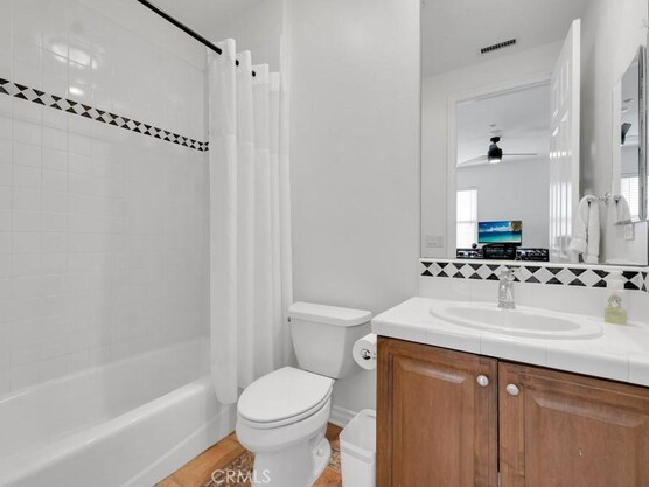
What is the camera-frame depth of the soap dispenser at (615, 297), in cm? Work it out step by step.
Edges: (615, 270), (615, 324)
Real span parallel to the image plane ≈ 18.7 cm
Apparent span = 324 − 270 = 54 px
Focal length ≈ 320 px
Depth = focal length × real span ÷ apparent span = 320 × 18.7 ÷ 54 = 110.8 cm
